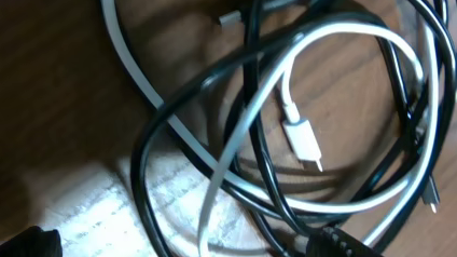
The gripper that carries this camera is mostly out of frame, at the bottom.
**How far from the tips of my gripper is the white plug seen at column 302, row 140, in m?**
0.068

